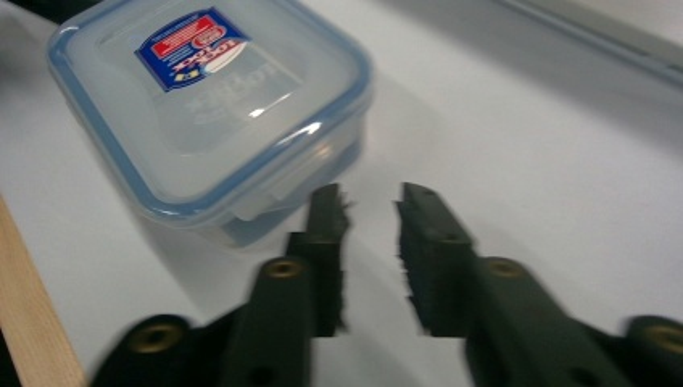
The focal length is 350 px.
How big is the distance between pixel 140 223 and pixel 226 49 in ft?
0.289

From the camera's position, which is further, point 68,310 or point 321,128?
point 68,310

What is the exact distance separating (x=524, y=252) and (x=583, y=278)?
0.072 feet

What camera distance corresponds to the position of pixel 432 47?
0.193m

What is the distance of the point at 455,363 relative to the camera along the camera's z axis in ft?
0.400

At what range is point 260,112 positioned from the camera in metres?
0.118

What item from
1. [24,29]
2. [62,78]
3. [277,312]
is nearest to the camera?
[277,312]

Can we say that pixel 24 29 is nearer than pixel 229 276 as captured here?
No

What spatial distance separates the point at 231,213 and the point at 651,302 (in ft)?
0.492

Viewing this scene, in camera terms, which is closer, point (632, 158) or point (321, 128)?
point (321, 128)

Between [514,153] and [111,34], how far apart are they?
0.180 metres

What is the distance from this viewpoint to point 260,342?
0.173 ft

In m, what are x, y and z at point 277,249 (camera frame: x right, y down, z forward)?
(-0.027, 0.024, 0.148)

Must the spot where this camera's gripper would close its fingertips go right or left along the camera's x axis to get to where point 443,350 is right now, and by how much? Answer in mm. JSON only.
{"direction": "right", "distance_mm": 28}

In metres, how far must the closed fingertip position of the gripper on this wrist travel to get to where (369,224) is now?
0.037

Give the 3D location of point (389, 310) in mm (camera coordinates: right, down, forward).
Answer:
(18, 44, 132)

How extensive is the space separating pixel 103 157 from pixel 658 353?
151 millimetres

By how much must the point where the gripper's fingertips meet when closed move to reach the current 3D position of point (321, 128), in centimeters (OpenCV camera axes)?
(-1.5, -2.8, 0.2)

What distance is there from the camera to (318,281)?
0.077 m

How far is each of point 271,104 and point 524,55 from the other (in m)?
0.143

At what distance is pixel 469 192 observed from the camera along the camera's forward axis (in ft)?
0.495

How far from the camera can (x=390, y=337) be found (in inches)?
5.02

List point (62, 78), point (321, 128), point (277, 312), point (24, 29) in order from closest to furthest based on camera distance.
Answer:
point (277, 312) → point (321, 128) → point (62, 78) → point (24, 29)

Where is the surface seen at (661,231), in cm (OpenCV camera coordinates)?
(12.5, 1.5, 13.5)

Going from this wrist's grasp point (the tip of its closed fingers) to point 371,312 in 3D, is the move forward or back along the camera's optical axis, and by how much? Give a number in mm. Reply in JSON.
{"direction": "forward", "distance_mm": 20}

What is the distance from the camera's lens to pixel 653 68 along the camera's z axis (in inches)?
6.61

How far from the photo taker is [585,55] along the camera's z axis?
17.9 centimetres
